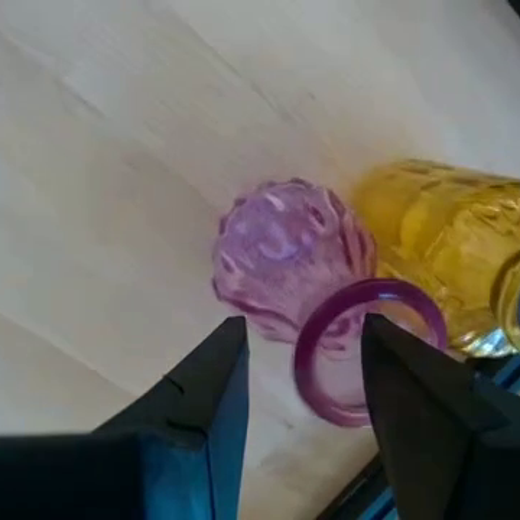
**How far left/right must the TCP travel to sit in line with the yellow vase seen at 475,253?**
5.2 cm right

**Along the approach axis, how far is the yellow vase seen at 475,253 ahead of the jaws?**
3.2 cm

